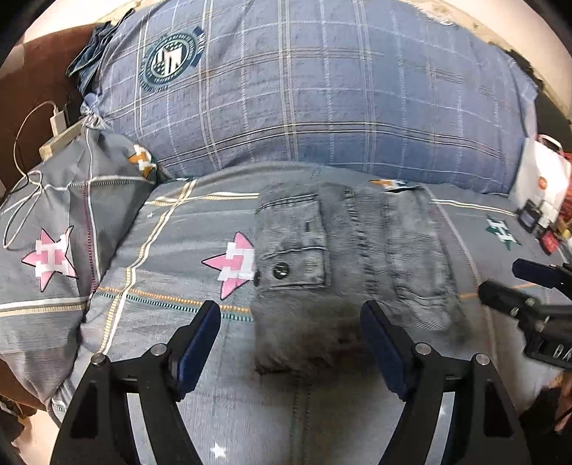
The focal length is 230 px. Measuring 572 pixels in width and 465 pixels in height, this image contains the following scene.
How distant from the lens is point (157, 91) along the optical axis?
34.0 cm

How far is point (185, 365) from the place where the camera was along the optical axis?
0.064 meters

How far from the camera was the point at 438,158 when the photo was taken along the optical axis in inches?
16.54

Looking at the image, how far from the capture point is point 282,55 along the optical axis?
1.097ft

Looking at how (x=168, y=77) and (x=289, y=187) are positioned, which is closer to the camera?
(x=289, y=187)

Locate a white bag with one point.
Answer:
(544, 179)

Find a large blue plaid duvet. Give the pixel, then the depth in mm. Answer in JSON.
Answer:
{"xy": [319, 90], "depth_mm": 366}

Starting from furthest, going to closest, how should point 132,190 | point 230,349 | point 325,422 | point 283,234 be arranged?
point 132,190 > point 283,234 > point 230,349 > point 325,422

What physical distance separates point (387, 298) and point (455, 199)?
31.9 centimetres

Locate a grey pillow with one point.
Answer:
(57, 227)

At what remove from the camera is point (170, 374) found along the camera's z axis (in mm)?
60

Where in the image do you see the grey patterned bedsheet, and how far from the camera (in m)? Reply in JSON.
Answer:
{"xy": [171, 249], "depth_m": 0.279}

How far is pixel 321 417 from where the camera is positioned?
5.51 inches

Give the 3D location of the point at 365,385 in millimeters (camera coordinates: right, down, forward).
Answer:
(71, 135, 159)

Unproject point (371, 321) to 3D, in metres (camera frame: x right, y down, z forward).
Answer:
(0.038, 0.039, 0.091)

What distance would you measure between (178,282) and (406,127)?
49.5 centimetres

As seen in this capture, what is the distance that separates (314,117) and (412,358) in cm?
41.8

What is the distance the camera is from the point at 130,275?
0.242 metres

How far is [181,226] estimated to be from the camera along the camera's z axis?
31.2 centimetres

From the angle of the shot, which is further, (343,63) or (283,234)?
(343,63)

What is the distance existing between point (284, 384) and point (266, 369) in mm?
22
